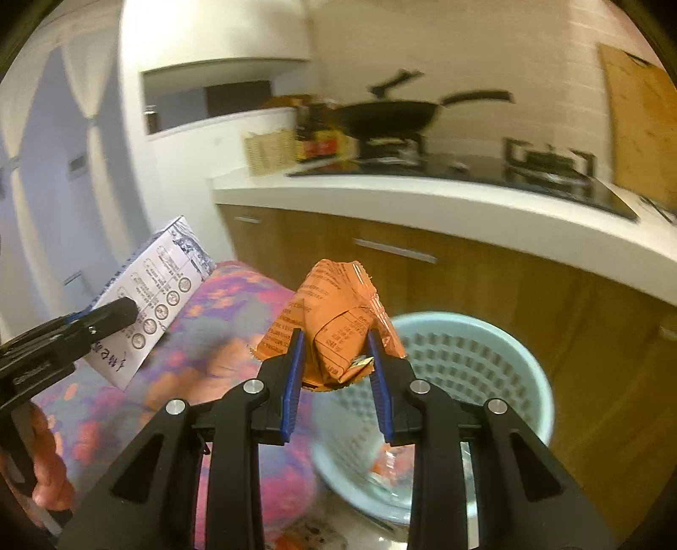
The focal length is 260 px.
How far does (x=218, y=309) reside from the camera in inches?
13.26

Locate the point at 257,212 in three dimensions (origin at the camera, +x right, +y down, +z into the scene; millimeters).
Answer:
(-213, -166, 656)

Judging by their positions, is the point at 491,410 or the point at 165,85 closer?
the point at 491,410

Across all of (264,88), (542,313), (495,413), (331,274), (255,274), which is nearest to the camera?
(495,413)

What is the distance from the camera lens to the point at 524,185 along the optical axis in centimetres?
28.3

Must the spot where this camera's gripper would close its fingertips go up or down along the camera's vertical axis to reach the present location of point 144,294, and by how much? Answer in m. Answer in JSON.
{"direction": "up", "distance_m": 0.023}

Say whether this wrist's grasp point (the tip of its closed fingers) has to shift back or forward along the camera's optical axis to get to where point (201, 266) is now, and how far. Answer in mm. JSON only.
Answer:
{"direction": "forward", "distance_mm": 53}

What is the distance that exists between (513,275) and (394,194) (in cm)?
19.1

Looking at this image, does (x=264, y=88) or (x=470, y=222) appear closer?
(x=470, y=222)

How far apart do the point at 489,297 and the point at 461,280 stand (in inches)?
1.87

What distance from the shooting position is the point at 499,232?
25.4 cm

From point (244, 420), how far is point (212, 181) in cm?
90.0

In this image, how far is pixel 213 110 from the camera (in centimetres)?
97.4

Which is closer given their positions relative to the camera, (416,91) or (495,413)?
(495,413)

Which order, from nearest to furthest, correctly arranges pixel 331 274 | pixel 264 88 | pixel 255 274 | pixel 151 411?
pixel 331 274, pixel 151 411, pixel 255 274, pixel 264 88

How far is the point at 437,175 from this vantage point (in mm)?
363

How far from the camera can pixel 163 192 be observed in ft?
2.197

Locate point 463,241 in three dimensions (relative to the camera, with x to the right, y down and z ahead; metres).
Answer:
(0.164, -0.044, 0.309)

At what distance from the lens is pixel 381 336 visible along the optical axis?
0.120 metres

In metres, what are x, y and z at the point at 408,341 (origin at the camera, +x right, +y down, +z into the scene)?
(0.101, 0.094, 0.355)

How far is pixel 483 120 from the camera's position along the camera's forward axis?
624mm

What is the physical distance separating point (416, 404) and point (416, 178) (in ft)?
1.253

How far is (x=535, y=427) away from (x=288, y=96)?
123.5cm

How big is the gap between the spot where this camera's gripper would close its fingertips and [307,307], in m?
0.026

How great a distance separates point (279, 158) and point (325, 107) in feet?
1.018

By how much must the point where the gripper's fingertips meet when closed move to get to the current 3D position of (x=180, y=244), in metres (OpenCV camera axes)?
(-0.118, -0.059, 0.039)

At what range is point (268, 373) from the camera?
3.37 inches
